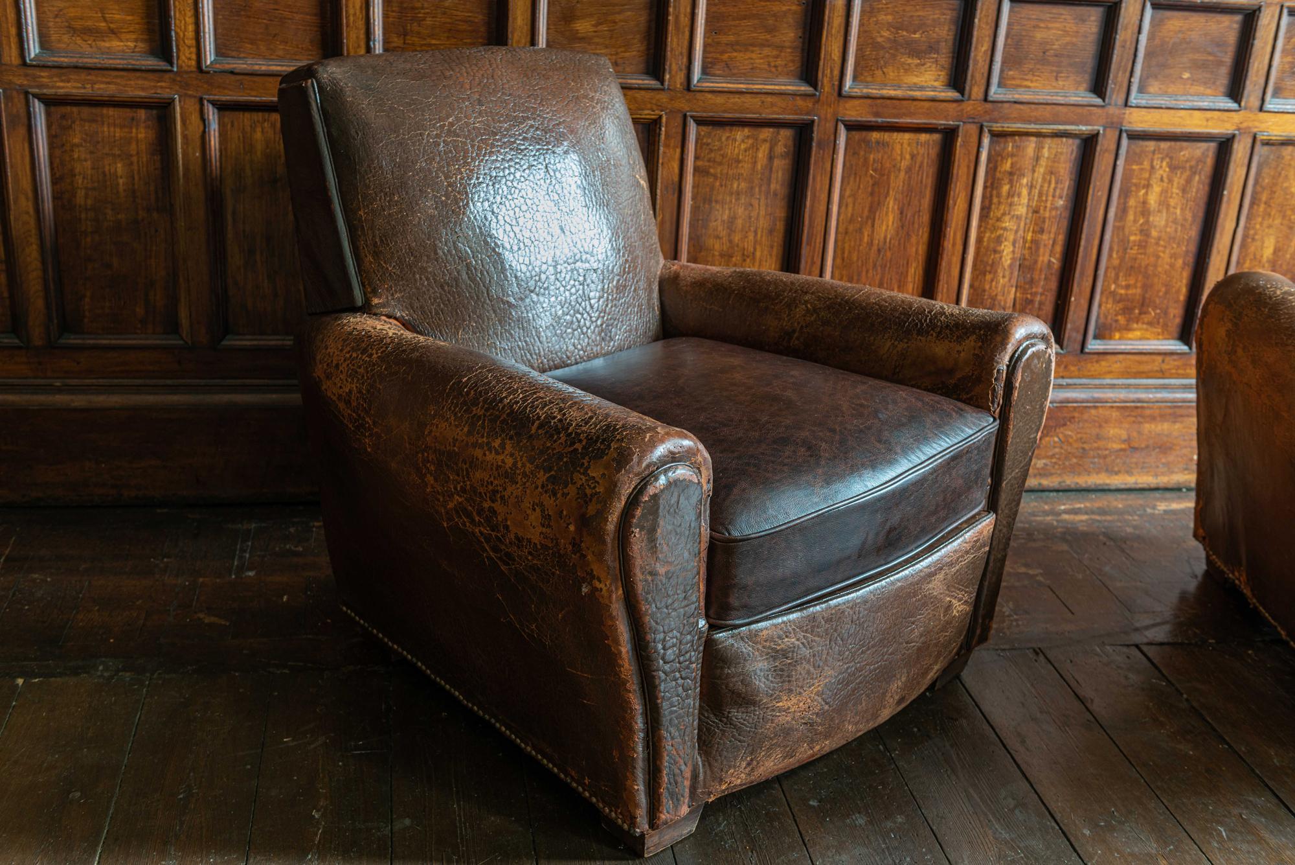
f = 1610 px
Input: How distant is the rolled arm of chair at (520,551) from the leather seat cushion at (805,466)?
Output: 1.4 feet
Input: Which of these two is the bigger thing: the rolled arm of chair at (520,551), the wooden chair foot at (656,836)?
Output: the rolled arm of chair
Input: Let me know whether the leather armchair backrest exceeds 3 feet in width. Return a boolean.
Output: false
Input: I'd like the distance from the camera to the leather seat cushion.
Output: 7.5 feet
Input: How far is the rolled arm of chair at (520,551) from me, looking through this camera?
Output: 7.0 feet
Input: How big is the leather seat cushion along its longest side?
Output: 2.1 feet
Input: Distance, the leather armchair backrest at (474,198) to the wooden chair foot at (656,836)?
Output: 3.4 feet
